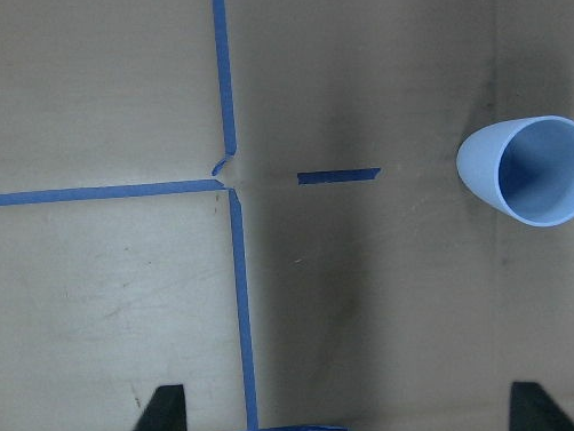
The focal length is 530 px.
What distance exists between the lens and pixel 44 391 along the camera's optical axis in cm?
49.0

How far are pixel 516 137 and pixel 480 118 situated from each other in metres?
0.035

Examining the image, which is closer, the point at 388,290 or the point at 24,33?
the point at 24,33

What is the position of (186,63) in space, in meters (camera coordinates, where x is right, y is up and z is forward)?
(-0.083, 0.127, 0.440)

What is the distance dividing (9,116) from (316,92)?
0.254 metres

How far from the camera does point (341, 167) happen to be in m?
0.464

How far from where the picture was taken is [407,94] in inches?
17.87

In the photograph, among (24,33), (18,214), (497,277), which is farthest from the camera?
(497,277)

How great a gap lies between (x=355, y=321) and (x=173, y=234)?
0.183 meters

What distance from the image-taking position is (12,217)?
0.458 metres

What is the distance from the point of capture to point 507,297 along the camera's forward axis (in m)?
0.496

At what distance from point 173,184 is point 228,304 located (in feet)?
0.388

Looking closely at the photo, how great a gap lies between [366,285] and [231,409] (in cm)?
17.2

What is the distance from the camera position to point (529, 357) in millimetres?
509

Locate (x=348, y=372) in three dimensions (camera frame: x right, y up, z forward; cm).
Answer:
(5.8, -14.7, 50.2)

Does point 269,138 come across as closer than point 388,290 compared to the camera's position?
Yes

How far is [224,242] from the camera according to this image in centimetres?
47.2

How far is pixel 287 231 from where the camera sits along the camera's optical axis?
1.550ft

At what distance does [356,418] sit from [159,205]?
27.4 cm

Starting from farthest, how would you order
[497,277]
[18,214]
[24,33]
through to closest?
[497,277]
[18,214]
[24,33]

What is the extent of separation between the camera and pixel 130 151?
45.2cm

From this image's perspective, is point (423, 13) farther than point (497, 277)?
No

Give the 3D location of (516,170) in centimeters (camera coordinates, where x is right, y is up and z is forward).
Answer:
(20.4, 4.0, 46.1)
